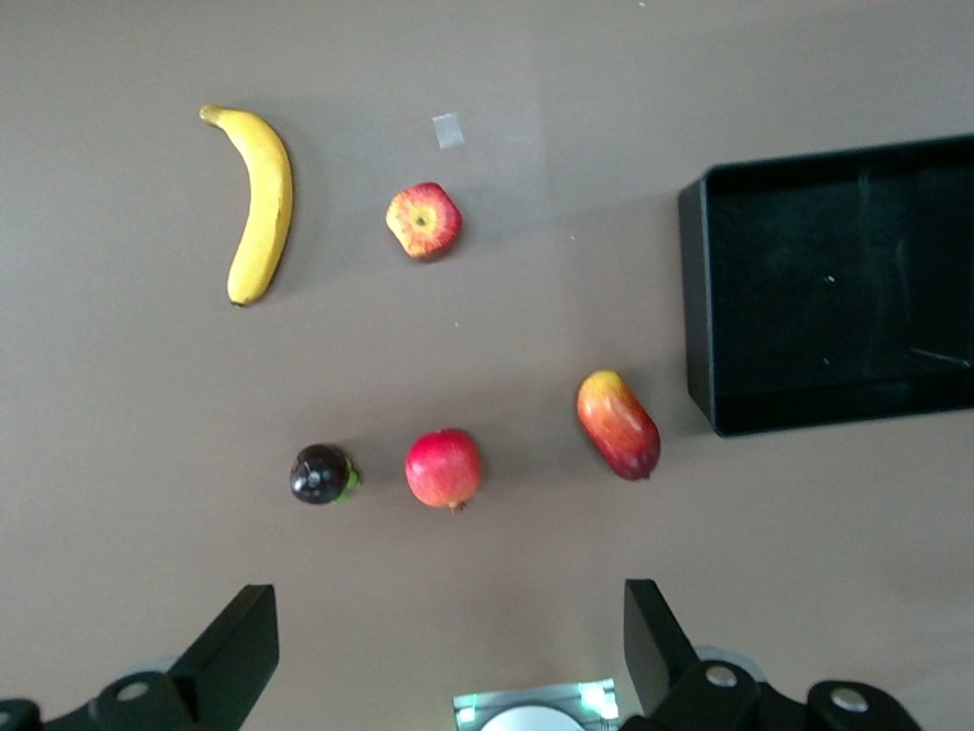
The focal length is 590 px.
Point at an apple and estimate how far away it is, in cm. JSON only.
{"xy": [425, 223], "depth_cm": 53.5}
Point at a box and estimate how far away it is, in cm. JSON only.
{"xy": [691, 305], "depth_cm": 57.4}
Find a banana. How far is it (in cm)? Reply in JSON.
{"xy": [264, 201], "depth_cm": 55.3}
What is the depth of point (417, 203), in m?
0.53
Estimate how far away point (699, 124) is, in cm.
57.0
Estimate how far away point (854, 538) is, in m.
0.66
